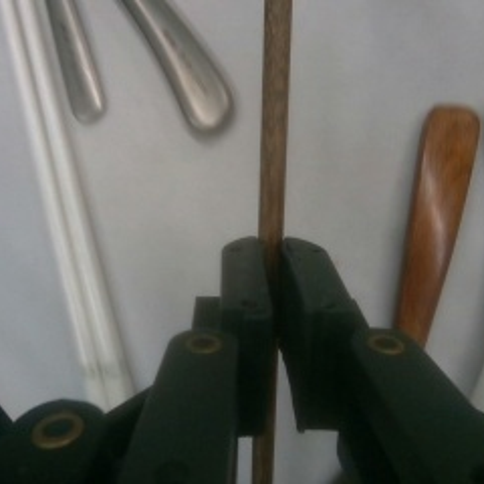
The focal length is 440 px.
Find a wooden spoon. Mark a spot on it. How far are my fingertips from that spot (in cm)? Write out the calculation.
Where the fingertips would meet: pixel (265, 267), depth ≈ 11.2 cm
Wooden spoon: pixel (430, 210), depth ≈ 13.0 cm
Ahead = object depth − fingertip depth = 13.0 − 11.2 = 1.8 cm
Right of the fingertips ≈ 5.1 cm
Down from the fingertips ≈ -1.6 cm
Distance = √(ahead² + right² + down²) = √(1.8² + 5.1² + (-1.6)²) = 5.6 cm
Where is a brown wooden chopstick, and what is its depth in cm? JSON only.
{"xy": [275, 119], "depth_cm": 8.8}
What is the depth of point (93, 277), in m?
0.16
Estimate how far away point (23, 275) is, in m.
0.16
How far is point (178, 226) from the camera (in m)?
0.15
